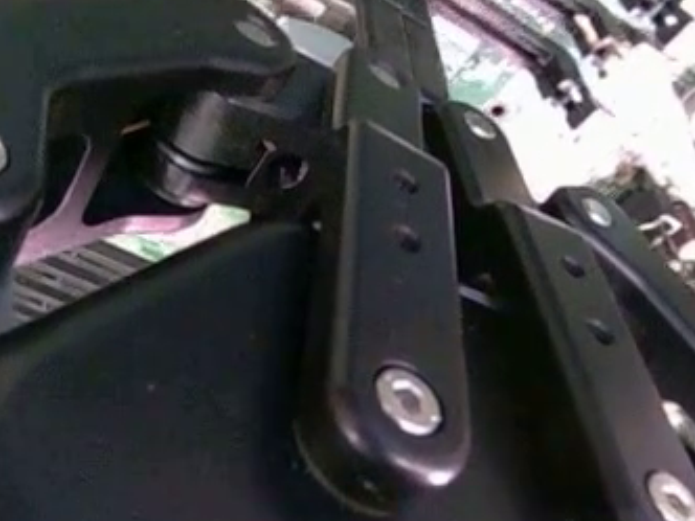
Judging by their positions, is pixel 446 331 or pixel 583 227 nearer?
pixel 446 331

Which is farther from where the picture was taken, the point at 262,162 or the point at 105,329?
the point at 262,162

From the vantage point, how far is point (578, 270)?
94 mm

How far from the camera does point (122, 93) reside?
91 mm

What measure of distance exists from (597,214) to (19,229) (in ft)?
0.256

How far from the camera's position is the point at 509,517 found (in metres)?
0.069

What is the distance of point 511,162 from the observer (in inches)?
4.64

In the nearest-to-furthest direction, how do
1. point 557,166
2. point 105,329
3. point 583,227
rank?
point 105,329, point 583,227, point 557,166

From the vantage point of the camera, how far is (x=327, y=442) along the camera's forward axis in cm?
6.1

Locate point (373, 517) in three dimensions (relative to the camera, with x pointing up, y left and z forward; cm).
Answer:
(-1.9, -0.2, 6.2)

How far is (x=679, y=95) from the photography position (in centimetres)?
17.2

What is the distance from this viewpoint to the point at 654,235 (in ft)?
0.601

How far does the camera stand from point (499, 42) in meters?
0.161

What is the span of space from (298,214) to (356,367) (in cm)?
3.3

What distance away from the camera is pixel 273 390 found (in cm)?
6.7

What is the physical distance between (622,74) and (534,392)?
0.087 m

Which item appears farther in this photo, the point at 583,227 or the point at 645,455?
the point at 583,227

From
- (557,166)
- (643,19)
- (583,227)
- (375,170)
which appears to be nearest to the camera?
(375,170)

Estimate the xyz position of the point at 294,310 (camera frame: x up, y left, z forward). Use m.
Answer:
(-0.005, 0.005, 0.076)

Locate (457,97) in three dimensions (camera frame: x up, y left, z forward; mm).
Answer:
(32, -21, 170)

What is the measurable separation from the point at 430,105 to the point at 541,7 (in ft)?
0.157

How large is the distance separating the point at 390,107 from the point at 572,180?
0.090 meters
